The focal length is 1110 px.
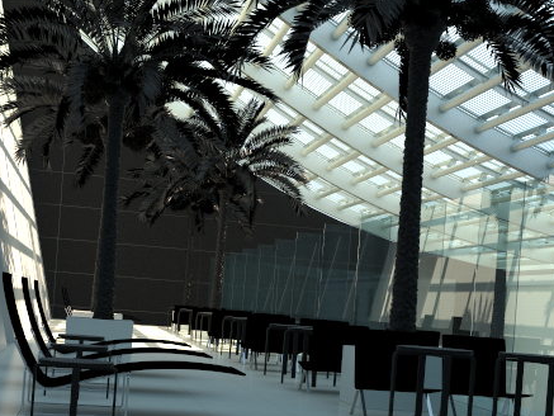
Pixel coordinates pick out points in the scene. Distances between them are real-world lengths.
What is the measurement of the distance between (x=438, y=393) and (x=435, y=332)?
1.83 m

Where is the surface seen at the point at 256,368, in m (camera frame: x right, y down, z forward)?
(-0.32, 2.58, 17.69)

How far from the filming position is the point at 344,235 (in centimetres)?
2064

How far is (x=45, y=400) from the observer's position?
10.4 meters

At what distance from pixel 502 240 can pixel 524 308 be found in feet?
2.67

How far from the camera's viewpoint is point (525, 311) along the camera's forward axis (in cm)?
1190

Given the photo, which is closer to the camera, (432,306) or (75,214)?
(432,306)

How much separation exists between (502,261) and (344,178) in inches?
978

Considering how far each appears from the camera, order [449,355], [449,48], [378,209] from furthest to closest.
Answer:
[378,209]
[449,48]
[449,355]

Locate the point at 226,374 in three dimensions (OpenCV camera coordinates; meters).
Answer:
(-0.73, 2.42, 16.00)

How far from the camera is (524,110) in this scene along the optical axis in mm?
22210

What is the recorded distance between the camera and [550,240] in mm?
11429

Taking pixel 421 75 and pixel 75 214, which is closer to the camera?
pixel 421 75

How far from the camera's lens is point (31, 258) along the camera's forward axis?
33.0m

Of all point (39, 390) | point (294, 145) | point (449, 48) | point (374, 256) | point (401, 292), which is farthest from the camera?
point (294, 145)

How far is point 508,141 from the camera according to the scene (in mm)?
25169

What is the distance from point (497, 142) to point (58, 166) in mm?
21341

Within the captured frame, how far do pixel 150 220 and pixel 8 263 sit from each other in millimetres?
18426

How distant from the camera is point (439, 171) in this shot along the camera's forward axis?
30407 mm

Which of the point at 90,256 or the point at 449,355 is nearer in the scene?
the point at 449,355

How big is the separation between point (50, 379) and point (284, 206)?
33.7 meters

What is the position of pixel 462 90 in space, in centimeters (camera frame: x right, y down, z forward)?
(393, -247, 2350)

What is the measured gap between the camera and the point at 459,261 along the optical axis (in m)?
14.3
